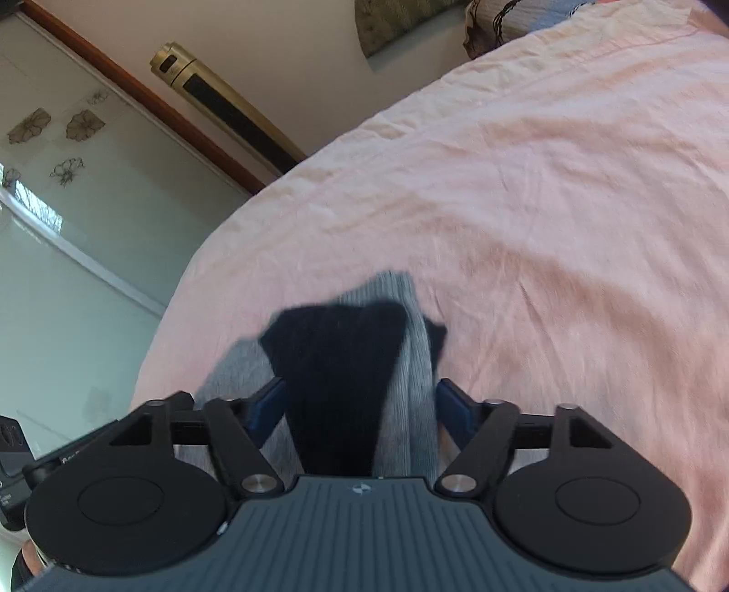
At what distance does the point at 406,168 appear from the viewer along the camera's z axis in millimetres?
296

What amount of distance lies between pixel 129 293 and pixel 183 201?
47.7 centimetres

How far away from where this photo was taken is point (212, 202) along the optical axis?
1243 millimetres

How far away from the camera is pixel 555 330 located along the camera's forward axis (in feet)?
0.45

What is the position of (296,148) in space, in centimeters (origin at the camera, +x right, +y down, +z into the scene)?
(-22.9, -56.8, 111.8)

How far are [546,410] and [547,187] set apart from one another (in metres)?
0.14

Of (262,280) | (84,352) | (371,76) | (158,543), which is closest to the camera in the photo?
(158,543)

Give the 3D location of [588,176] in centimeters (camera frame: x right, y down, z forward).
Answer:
(13.8, -7.9, 16.0)

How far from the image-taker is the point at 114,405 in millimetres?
677

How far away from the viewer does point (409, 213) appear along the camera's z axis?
0.26m

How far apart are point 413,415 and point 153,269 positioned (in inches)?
41.66

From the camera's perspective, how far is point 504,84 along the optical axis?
0.27 m

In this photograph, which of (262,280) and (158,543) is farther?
(262,280)

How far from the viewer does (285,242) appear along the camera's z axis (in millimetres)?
389

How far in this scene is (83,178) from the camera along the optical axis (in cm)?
77.1

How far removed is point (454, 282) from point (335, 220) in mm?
176

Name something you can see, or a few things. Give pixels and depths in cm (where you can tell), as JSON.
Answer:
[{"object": "dark sock", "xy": [337, 364]}, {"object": "grey sock", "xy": [413, 364], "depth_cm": 13.5}, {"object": "glass wardrobe door", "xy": [68, 227]}, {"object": "gold tower fan", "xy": [219, 99], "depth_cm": 89.4}]

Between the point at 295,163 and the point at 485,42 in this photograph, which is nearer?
the point at 485,42
